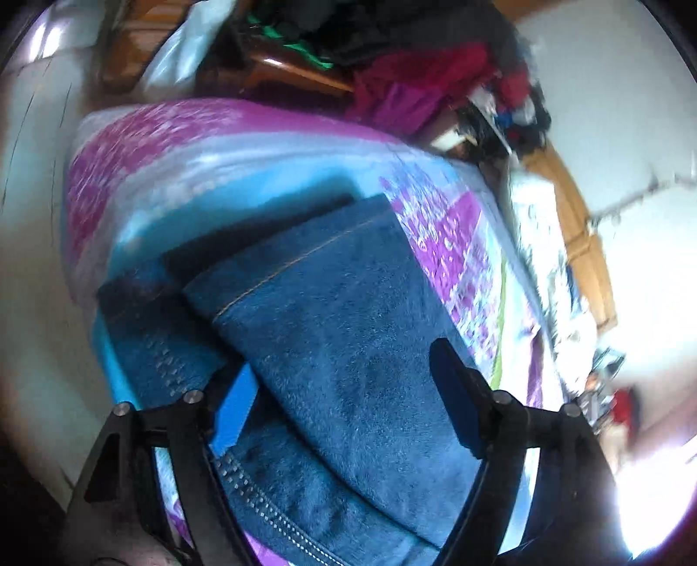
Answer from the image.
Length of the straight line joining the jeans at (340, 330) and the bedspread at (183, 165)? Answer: Roughly 13.1cm in a straight line.
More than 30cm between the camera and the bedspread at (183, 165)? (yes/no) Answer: No
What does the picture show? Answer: A two-fingered gripper is over folded dark blue denim lying on a bed with a colorful purple, blue and white cover, with piled clothes and other clutter in the background.
